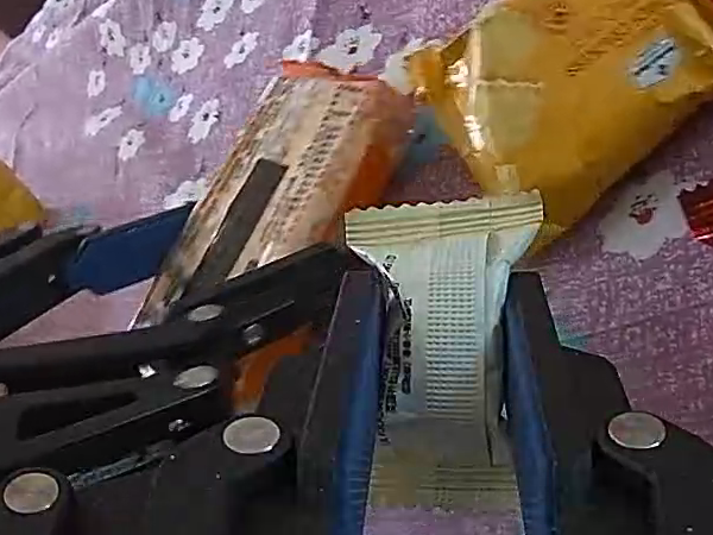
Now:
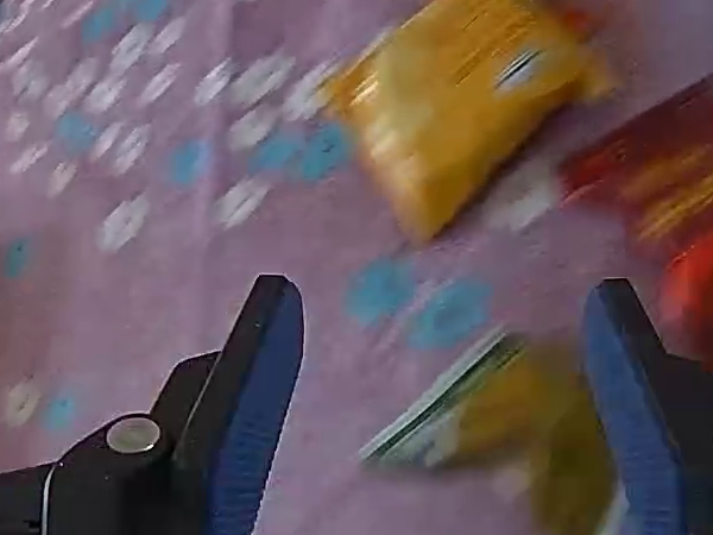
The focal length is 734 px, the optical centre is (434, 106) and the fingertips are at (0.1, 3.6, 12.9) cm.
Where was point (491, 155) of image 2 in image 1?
[612, 164]
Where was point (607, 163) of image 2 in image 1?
out of view
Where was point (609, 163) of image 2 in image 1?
out of view
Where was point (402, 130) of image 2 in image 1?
[505, 124]
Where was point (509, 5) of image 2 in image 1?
out of view
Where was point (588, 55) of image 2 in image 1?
out of view
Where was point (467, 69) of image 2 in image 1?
[586, 59]
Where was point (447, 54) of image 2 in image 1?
[561, 38]
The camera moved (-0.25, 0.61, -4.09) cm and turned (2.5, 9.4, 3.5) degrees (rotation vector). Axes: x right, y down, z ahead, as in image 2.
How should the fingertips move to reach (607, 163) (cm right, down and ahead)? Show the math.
Same point in image 1: out of view, so can't triangulate
Estimated depth ≈ 17.3 cm
Right of the camera = (x - centre x) × depth / focal length = (607 - 434) × 17.3 / 734 = 4.1 cm
Down from the camera = (y - centre y) × depth / focal length = (163 - 106) × 17.3 / 734 = 1.3 cm
Offset = (right, down, depth) - fingertips = (4.1, 1.3, 17.3) - (0.1, 3.6, 12.9) = (4.0, -2.3, 4.4) cm
Between the fingers? no
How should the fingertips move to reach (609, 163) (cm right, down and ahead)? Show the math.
Same point in image 1: out of view, so can't triangulate
Estimated depth ≈ 17.3 cm
Right of the camera = (x - centre x) × depth / focal length = (609 - 434) × 17.3 / 734 = 4.1 cm
Down from the camera = (y - centre y) × depth / focal length = (163 - 106) × 17.3 / 734 = 1.3 cm
Offset = (right, down, depth) - fingertips = (4.1, 1.3, 17.3) - (0.1, 3.6, 12.9) = (4.0, -2.3, 4.4) cm
Between the fingers? no
